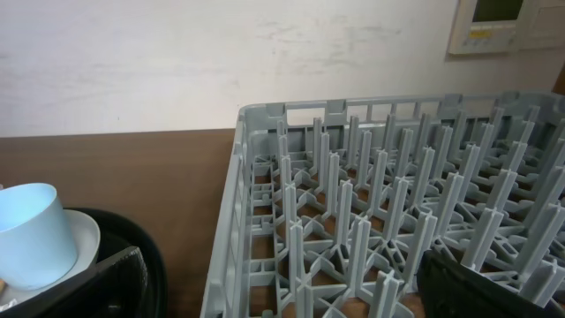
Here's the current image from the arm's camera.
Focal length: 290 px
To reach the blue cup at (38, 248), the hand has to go left.
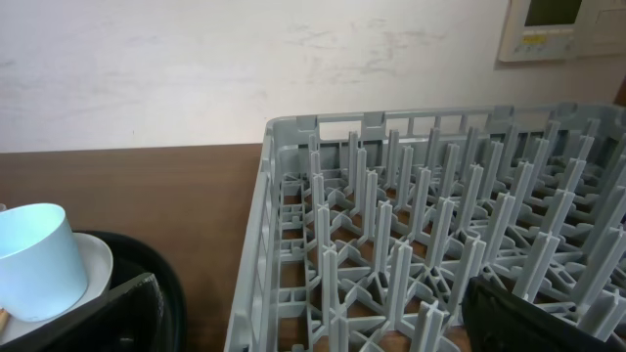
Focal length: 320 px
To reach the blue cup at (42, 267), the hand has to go left.
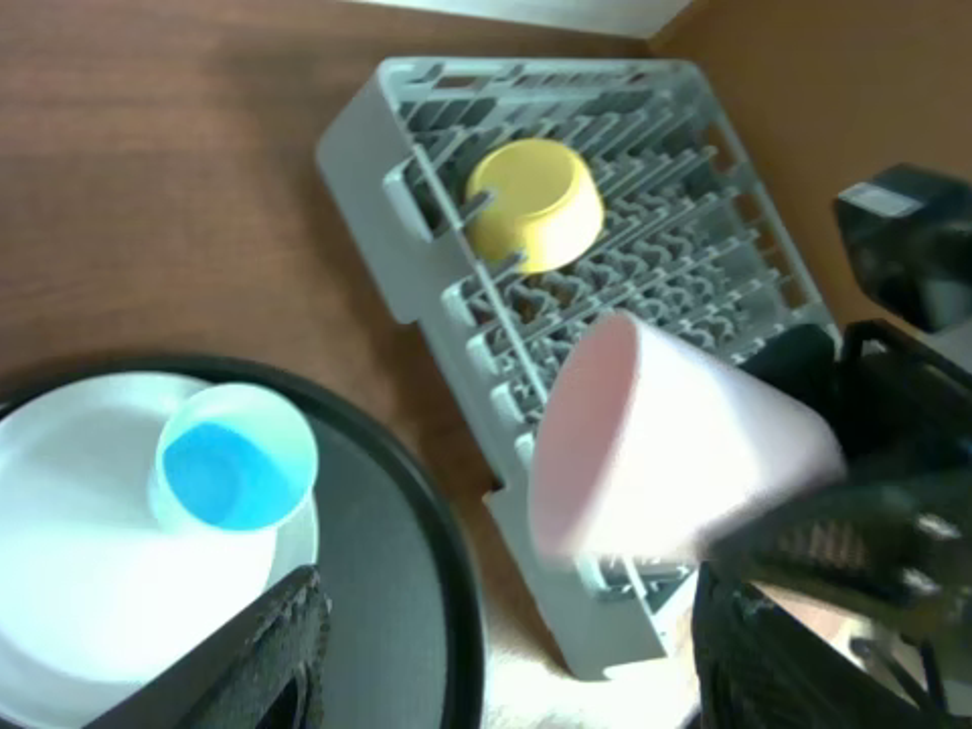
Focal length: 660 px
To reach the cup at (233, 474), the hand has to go left.
